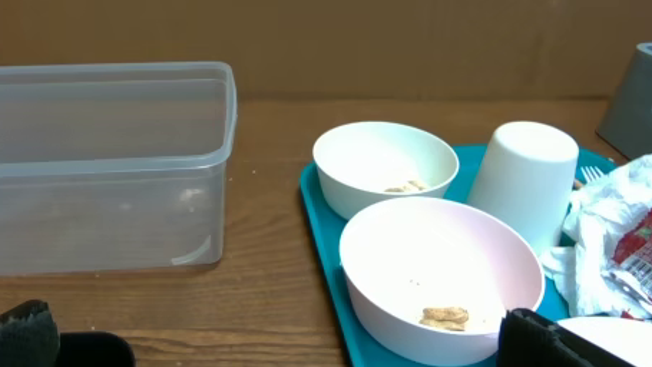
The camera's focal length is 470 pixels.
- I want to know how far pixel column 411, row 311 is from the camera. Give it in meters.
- Somewhere near 0.309 m.
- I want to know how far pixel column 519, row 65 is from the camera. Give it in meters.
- Somewhere near 0.624 m.
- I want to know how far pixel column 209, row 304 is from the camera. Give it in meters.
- Somewhere near 0.316 m.
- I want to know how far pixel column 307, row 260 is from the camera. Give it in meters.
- Somewhere near 0.360 m.
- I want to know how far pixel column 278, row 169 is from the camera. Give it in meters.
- Somewhere near 0.466 m.
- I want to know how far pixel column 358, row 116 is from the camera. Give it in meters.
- Somewhere near 0.579 m.
